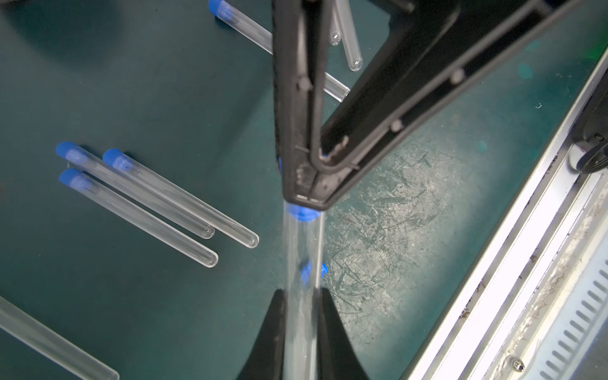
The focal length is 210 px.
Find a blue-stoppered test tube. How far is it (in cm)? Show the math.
Pixel: (68, 151)
Edge pixels: (58, 144), (213, 235)
Apparent span = sqrt((213 - 58)**2 + (235 - 144)**2) = 180 px
Actual span ~ 16.3 cm
Depth = focal length * actual span / apparent span = 210 * 16.3 / 180 = 19.0 cm
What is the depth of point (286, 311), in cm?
7.9
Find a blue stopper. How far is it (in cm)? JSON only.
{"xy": [115, 157], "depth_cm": 19.5}
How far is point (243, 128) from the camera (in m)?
0.205
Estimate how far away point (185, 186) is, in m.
0.202
